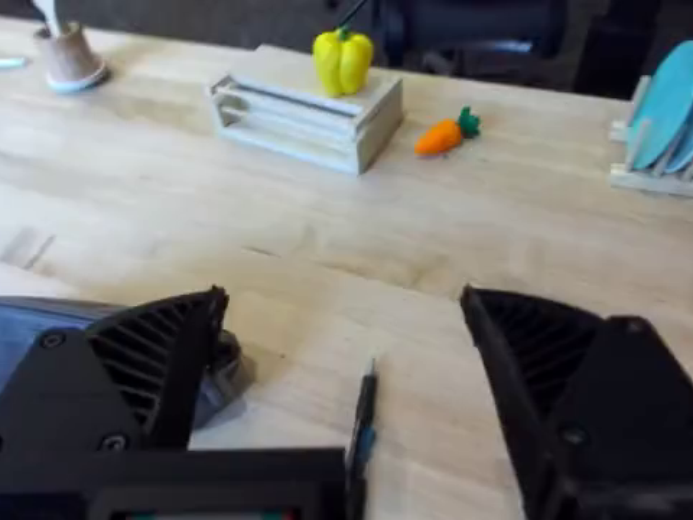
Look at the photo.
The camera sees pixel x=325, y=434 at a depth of 39.3 cm.
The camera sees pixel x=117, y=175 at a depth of 57.9 cm.
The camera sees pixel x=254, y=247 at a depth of 50.3 cm.
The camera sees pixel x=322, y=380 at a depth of 41.8 cm.
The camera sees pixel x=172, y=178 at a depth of 57.0 cm.
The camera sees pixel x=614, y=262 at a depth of 47.4 cm.
